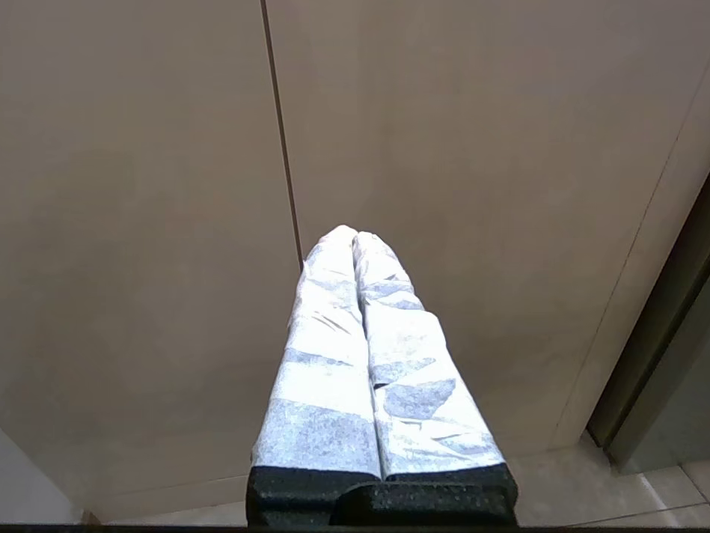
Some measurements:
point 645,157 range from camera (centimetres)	63
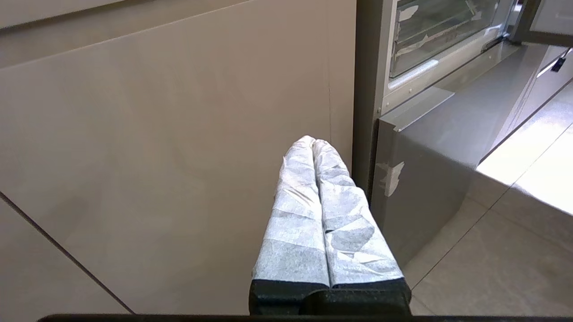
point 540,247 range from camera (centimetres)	118
